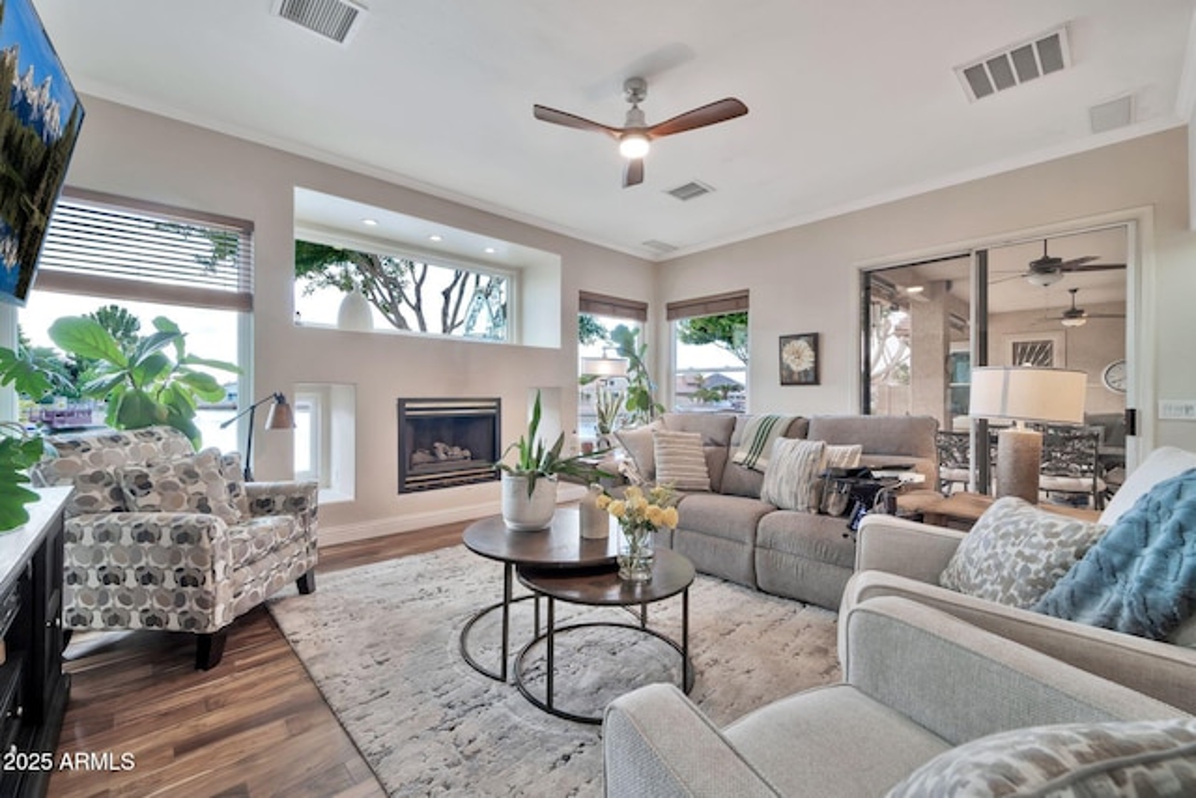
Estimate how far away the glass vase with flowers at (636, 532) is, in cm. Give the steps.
Edge pixels: (638, 485), (638, 582)
Physical size ≈ 35.2 cm
Size in pixels = 582 - 485 = 97 px
Focal length ≈ 500 px
Depth = focal length · physical size / size in pixels = 500 · 35.2 / 97 = 181.4 cm
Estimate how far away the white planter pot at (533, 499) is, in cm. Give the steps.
Edge pixels: (525, 476), (525, 531)
Physical size ≈ 24.4 cm
Size in pixels = 531 - 476 = 55 px
Depth = focal length · physical size / size in pixels = 500 · 24.4 / 55 = 221.8 cm
